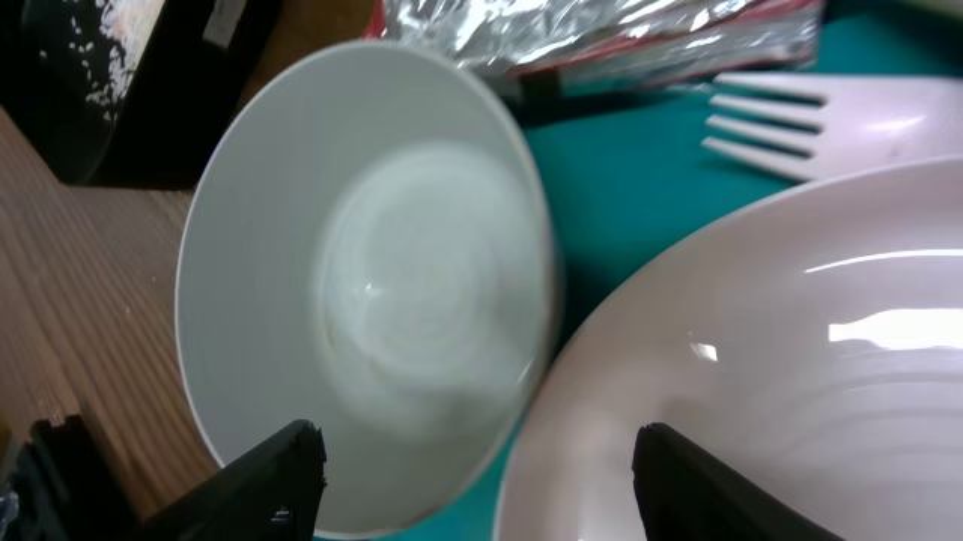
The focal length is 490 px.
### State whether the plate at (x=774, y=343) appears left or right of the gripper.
right

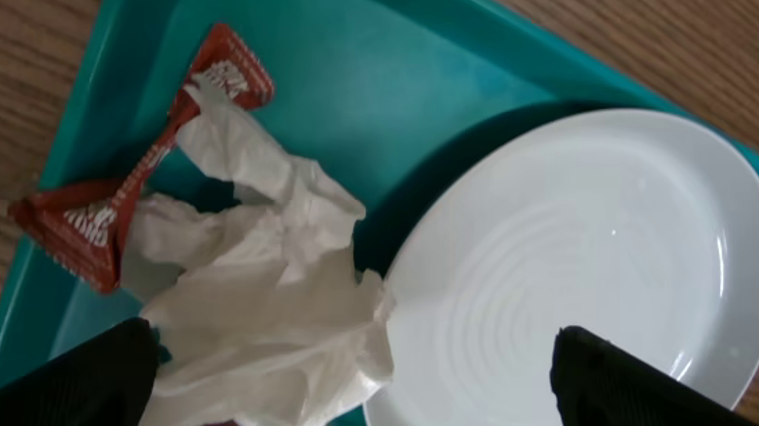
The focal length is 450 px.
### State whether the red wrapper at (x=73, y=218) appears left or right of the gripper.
left

